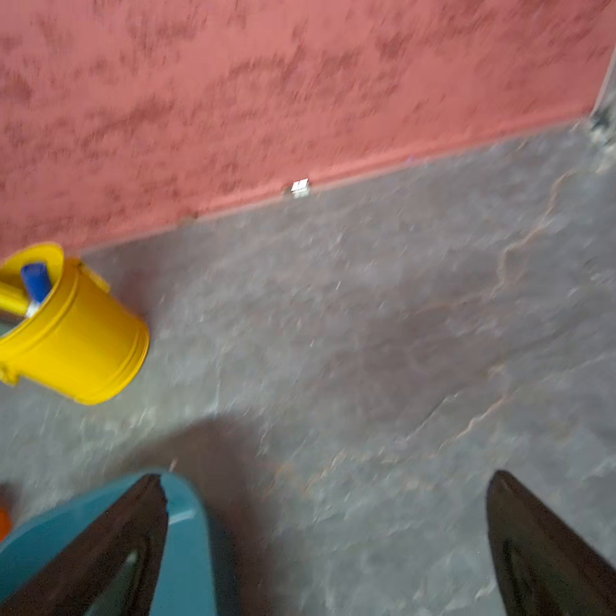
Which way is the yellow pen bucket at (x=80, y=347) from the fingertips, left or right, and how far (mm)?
206 left
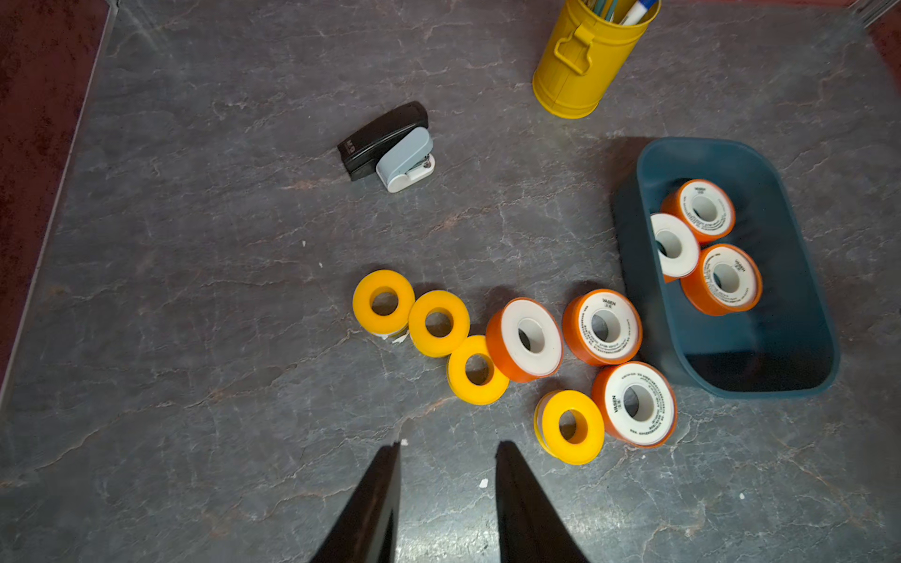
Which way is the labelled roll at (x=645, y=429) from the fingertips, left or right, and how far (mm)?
183 right
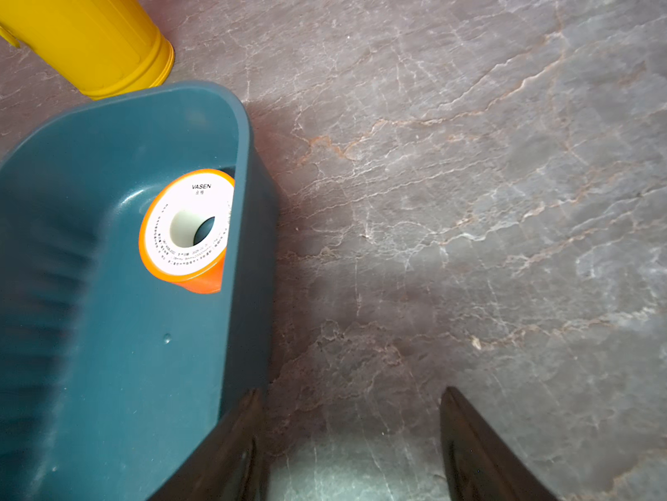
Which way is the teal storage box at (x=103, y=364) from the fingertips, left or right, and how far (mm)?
153 left
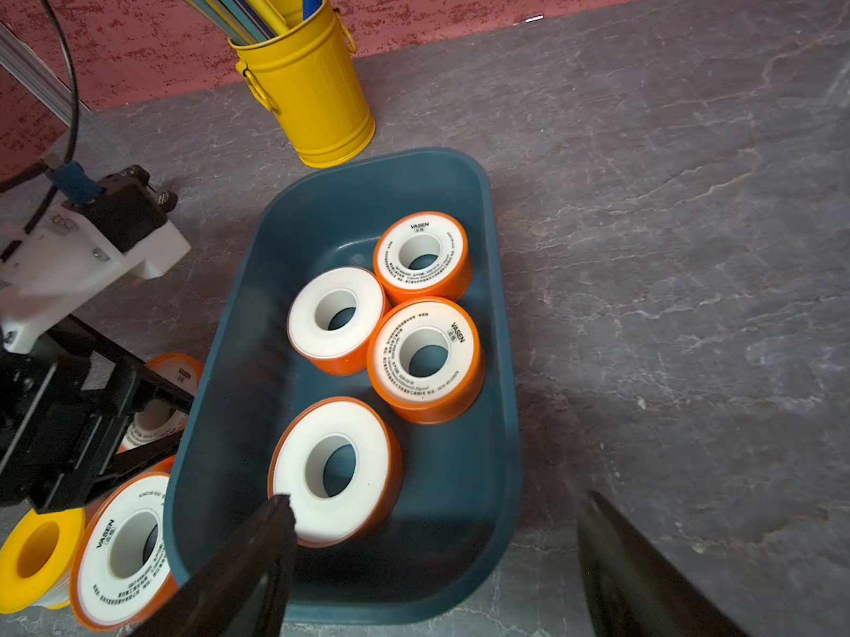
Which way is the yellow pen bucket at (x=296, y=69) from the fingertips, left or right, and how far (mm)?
116 left
